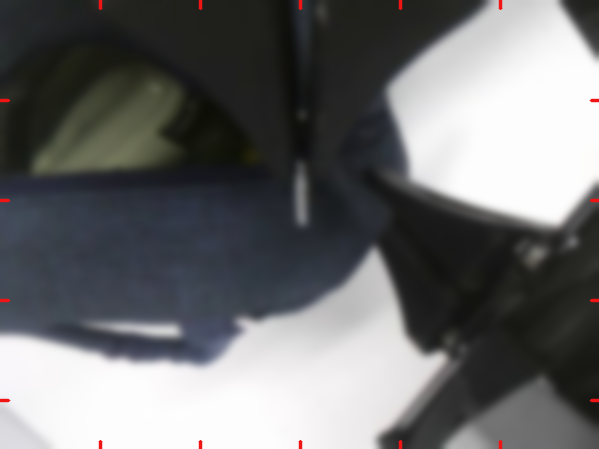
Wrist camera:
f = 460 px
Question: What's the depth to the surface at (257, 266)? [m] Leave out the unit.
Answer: 0.142

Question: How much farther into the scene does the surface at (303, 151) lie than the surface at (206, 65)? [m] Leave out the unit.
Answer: 0.033

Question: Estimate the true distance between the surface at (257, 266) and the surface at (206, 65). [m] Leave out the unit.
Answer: 0.078

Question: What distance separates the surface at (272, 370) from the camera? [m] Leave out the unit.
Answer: 0.418

